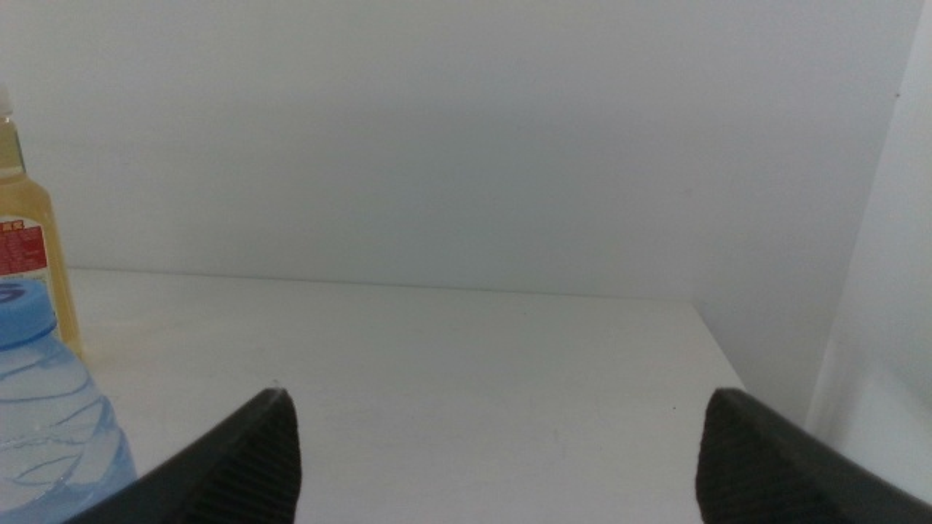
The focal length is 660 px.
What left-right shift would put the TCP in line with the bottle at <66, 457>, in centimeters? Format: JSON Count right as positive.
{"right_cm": -14.8}

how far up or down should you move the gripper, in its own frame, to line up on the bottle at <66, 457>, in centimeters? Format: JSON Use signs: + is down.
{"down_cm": 7.5}

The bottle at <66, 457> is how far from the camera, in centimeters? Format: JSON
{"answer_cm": 23.3}

